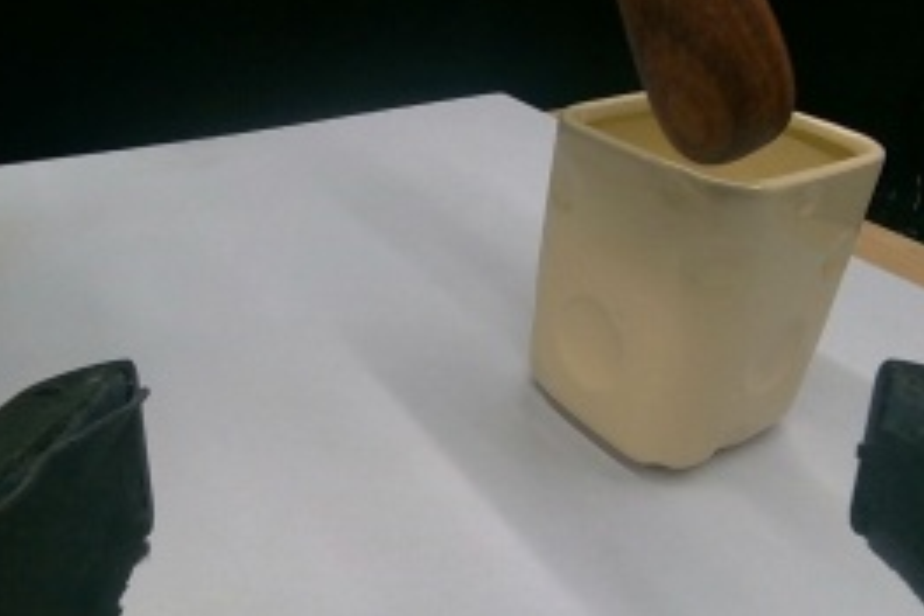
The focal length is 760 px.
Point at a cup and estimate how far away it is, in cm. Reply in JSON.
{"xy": [691, 250], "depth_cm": 21.4}
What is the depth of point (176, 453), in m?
0.269
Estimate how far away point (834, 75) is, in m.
1.501
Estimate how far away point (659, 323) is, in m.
0.230
